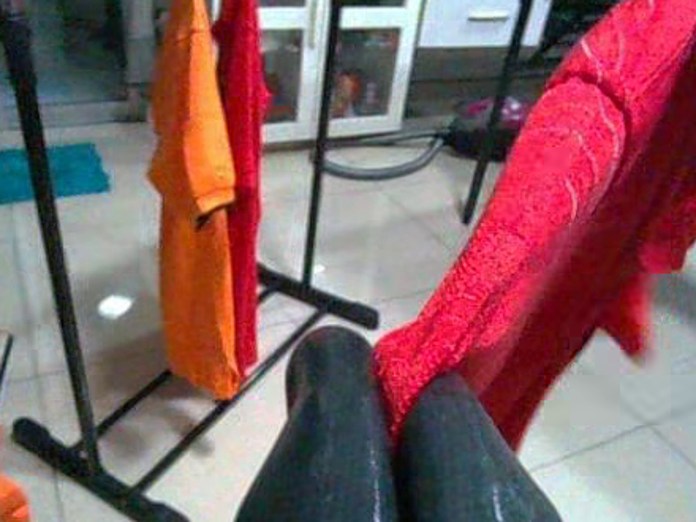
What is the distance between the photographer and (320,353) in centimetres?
7.8

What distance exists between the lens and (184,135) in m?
0.74

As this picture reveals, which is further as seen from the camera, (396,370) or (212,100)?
(212,100)

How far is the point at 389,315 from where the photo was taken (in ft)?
4.77

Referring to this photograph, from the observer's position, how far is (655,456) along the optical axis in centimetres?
119.6

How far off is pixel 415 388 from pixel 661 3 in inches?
5.35

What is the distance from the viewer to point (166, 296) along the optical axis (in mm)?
993

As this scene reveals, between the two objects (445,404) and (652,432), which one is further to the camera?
(652,432)

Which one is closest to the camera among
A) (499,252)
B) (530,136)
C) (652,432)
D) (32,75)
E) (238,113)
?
(499,252)

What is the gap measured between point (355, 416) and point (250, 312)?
1013 mm

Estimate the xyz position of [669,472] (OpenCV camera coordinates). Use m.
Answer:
(0.586, 0.386, 1.171)

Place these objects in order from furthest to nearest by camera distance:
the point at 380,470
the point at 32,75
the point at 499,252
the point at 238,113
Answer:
the point at 238,113 > the point at 32,75 > the point at 499,252 > the point at 380,470

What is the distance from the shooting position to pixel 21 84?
0.65 m

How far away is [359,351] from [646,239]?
0.585 ft

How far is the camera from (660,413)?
1.29 metres

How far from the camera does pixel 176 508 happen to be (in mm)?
966

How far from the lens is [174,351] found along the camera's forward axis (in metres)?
1.05

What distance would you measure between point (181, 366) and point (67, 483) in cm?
25.2

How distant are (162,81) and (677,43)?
751 mm

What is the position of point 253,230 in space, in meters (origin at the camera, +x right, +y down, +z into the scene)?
(-0.140, -0.045, 0.951)

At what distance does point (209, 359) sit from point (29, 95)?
1.605ft

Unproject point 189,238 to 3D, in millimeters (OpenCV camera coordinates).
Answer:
(-224, -32, 896)

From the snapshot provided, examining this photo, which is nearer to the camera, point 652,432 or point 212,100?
point 212,100
